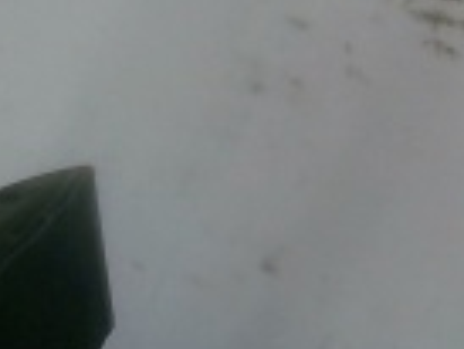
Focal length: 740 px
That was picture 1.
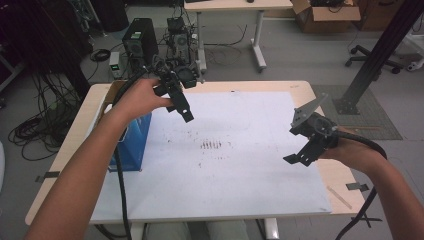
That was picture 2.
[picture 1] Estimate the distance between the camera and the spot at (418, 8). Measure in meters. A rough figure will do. ~0.29 m
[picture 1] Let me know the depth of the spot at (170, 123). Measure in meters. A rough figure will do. ~0.32 m
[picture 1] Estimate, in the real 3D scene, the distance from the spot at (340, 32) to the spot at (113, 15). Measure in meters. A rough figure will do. ~0.10 m
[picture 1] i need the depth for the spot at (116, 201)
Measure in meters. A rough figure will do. ~0.33 m
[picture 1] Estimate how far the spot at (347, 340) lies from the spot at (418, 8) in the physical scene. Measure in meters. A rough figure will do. ~0.14 m
